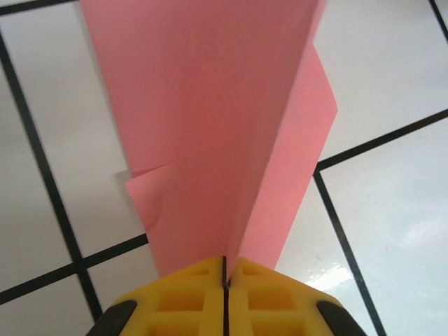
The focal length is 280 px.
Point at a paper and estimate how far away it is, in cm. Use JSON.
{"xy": [222, 143], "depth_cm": 11.4}
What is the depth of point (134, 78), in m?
0.111
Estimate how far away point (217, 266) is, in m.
0.082
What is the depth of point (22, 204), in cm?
9.8
